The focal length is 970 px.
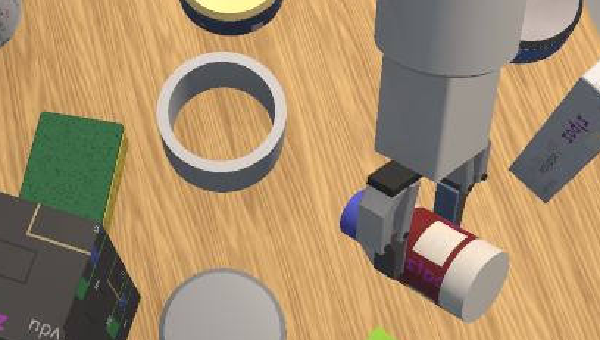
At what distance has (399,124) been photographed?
50.5 cm

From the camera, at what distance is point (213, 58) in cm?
69.2

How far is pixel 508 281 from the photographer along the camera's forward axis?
701 mm

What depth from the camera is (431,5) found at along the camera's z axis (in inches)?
17.51

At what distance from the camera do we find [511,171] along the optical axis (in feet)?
2.380

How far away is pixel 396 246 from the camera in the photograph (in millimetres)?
535

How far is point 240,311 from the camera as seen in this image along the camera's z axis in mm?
649

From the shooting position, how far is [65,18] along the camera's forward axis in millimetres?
749

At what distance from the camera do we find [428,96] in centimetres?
48.3
